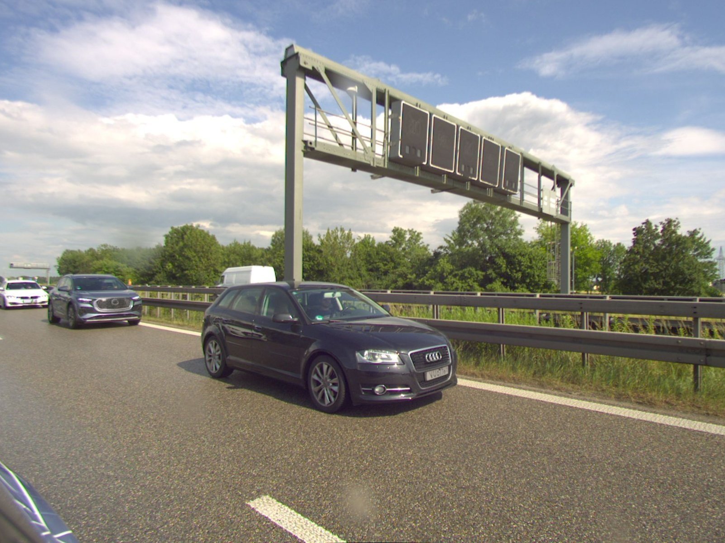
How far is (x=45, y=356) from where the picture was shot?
9.03 m

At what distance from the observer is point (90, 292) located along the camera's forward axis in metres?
14.3

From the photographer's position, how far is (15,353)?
31.3ft

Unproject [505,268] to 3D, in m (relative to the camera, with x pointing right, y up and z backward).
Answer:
(11.56, 0.25, -36.02)

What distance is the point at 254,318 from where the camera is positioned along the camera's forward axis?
5702mm

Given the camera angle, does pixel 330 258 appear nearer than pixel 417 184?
No

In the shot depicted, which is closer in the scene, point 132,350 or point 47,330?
point 132,350

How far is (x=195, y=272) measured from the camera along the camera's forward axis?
250 feet

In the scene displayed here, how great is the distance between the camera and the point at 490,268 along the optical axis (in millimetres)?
37199

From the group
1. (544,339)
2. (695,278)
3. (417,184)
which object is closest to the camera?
(544,339)

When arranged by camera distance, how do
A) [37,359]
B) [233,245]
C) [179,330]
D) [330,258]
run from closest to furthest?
1. [37,359]
2. [179,330]
3. [330,258]
4. [233,245]

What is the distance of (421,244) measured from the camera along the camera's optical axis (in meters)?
61.1

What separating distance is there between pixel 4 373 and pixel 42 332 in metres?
6.37

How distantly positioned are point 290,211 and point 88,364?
6531 mm

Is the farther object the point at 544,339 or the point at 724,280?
the point at 724,280

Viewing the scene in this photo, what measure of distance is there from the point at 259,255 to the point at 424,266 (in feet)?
99.2

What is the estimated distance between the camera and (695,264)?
36162 mm

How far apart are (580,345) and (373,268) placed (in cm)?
4440

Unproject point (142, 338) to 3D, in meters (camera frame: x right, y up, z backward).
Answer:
(-5.60, -1.65, -11.83)

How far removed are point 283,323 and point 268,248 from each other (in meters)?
61.4

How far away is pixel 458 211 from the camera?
3817cm

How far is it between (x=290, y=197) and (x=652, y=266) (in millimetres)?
34930

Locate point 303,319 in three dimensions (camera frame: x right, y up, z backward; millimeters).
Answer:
(-884, -704, -6918)
